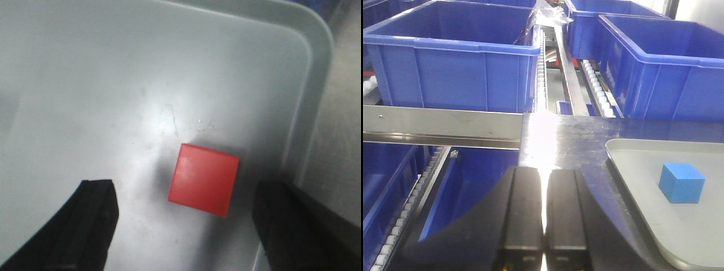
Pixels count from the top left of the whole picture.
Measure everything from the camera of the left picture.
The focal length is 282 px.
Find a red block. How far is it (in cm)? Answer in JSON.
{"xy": [204, 179], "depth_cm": 16.4}
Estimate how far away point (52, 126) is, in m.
0.209
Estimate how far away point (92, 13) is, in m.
0.209
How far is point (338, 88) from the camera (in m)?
0.188
